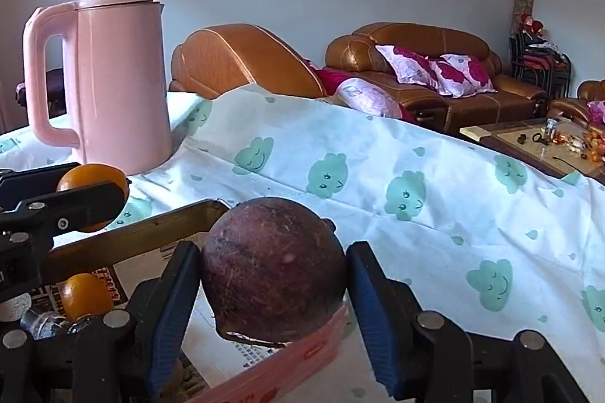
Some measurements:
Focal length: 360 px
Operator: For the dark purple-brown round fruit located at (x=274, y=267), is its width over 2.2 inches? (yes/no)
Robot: no
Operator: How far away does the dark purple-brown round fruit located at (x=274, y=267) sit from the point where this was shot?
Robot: I'd say 3.8 inches.
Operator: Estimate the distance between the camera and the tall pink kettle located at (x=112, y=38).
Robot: It's 14.0 inches away.
